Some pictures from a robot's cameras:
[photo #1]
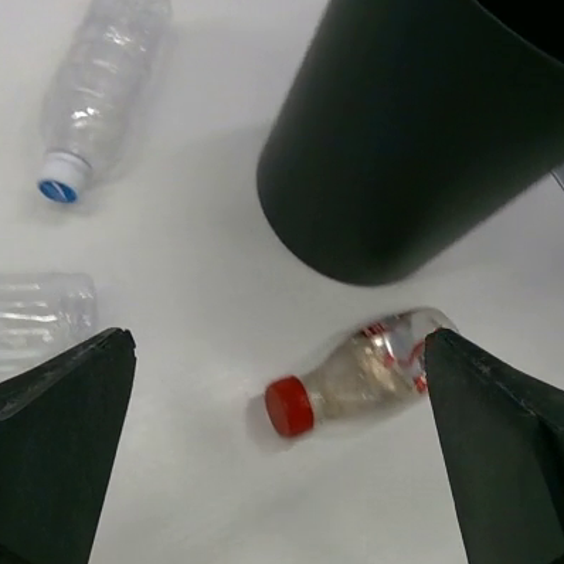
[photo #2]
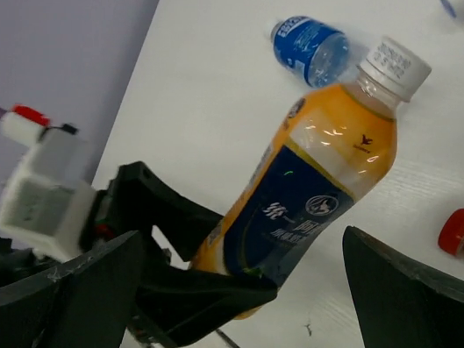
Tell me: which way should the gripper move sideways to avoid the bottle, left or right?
left
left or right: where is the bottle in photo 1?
left
